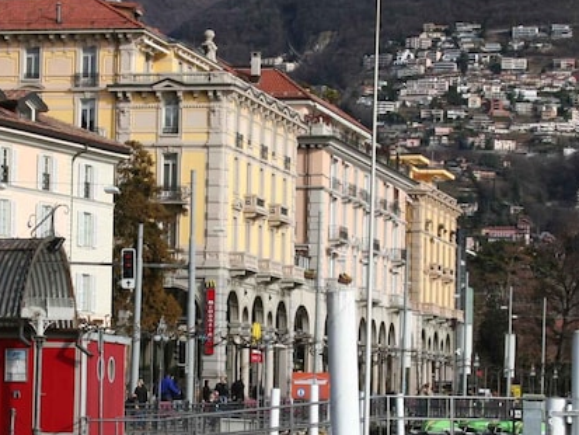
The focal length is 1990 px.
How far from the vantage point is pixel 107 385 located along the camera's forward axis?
48.6 m

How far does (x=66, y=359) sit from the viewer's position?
1838 inches

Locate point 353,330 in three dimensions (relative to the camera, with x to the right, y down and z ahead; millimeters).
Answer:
(917, 1605, 28372)

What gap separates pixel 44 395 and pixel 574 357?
542 inches

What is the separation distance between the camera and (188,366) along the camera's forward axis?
72.5m

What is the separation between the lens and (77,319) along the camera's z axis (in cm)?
4891

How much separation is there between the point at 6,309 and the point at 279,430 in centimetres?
673

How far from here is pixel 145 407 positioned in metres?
60.3

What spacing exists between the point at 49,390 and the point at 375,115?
38.4ft

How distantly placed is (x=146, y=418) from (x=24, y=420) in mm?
2822

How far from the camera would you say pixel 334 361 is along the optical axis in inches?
1129

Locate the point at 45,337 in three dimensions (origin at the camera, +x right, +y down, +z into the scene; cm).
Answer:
(-565, 277, 4602)

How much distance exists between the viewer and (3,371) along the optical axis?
46045 millimetres

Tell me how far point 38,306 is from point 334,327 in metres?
17.0

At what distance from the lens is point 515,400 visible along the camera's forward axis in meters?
54.3

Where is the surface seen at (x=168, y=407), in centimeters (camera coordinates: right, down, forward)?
(-366, 577, 6044)

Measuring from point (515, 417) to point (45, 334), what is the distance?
13680 millimetres

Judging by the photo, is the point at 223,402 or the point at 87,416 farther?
the point at 223,402

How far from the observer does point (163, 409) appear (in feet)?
196
